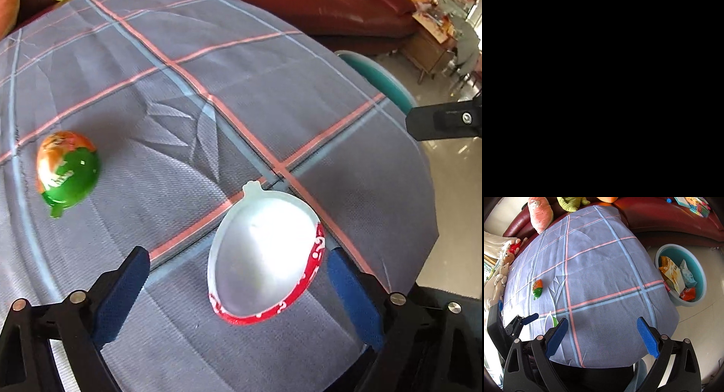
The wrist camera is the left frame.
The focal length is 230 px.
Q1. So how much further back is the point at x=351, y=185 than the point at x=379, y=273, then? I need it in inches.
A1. 1

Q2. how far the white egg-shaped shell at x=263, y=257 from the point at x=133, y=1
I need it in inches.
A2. 17

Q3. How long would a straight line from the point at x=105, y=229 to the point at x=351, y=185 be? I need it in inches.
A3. 7

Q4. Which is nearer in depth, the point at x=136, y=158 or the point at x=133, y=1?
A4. point at x=136, y=158

